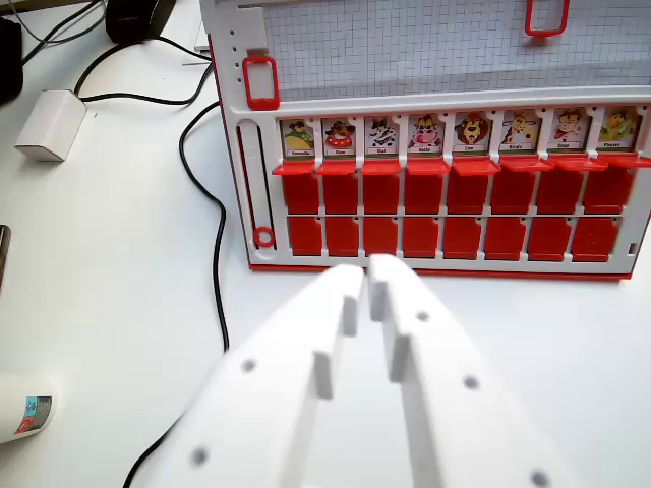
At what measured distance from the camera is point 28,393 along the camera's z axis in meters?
0.267

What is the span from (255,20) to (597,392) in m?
0.346

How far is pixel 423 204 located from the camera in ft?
0.886

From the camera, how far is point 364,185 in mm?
269

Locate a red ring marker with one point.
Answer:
(264,237)

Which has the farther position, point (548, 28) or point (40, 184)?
point (40, 184)

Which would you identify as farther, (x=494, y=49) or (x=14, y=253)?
(x=14, y=253)

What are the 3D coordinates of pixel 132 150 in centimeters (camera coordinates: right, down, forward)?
(-22.0, -9.1, 40.1)

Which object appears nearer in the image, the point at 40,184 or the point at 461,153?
the point at 461,153

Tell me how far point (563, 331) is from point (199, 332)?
0.286 m

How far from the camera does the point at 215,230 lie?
1.117ft

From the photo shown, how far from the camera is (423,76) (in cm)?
23.5

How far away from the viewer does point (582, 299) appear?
0.911ft

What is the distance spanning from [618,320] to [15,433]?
456 millimetres

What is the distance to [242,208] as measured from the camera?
29.3 centimetres

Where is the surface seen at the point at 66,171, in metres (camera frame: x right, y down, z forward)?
(-0.294, -0.067, 0.399)

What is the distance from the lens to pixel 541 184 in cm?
25.2

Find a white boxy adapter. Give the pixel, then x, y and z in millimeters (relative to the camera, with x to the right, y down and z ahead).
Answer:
(48, 124), at (-314, -120, 397)

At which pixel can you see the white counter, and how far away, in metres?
(112, 275), 0.332 metres

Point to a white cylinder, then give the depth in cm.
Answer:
(22, 409), 25.6 cm

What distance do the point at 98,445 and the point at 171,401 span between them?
0.201ft
